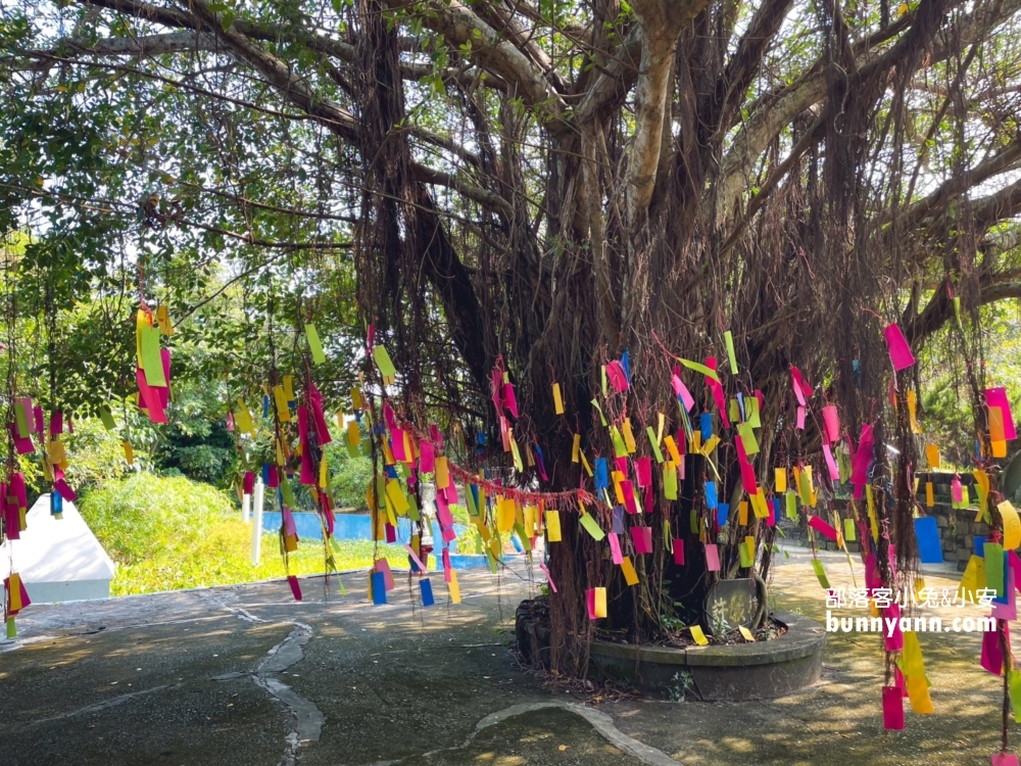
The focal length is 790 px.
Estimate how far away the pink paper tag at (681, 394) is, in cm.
335.4
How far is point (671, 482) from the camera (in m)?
3.592
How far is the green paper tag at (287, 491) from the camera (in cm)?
337.5
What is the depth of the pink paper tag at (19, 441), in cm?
330.1
